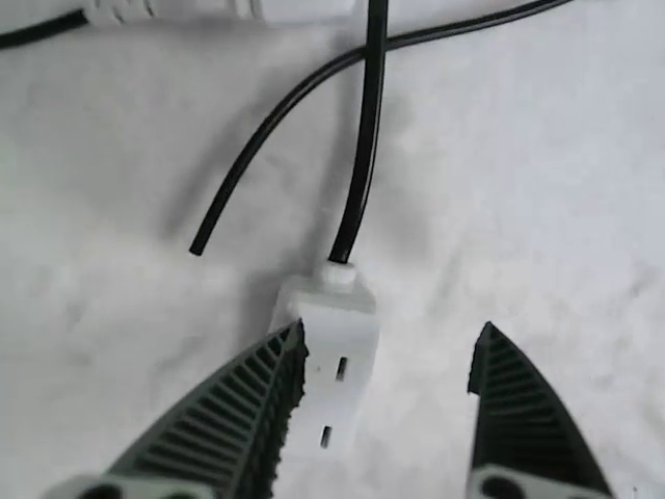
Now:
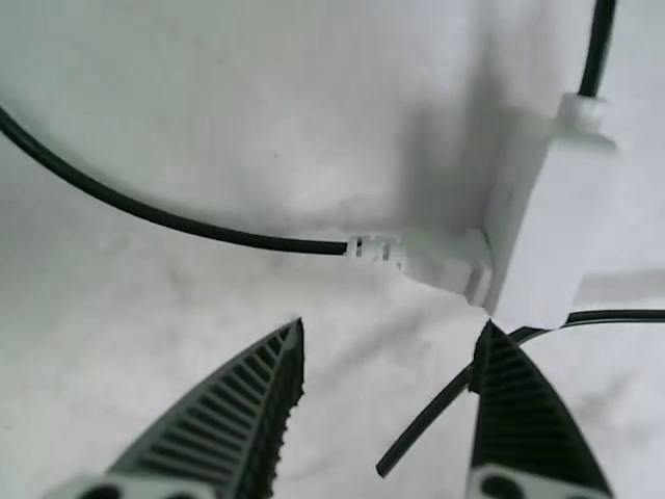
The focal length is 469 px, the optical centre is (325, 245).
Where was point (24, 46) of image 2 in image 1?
out of view
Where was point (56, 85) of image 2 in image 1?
out of view
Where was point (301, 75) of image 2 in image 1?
out of view
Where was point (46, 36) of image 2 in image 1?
out of view
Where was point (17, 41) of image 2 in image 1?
out of view
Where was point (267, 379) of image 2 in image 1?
on the gripper
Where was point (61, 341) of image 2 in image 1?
out of view
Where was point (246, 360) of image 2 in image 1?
on the gripper
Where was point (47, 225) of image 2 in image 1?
out of view
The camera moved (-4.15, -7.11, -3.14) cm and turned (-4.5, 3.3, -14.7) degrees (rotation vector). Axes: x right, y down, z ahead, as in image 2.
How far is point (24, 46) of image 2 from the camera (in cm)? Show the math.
Same point in image 1: out of view, so can't triangulate
Depth ≈ 10.3 cm
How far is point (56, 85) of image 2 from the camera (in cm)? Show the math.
Same point in image 1: out of view, so can't triangulate
Depth ≈ 10.7 cm
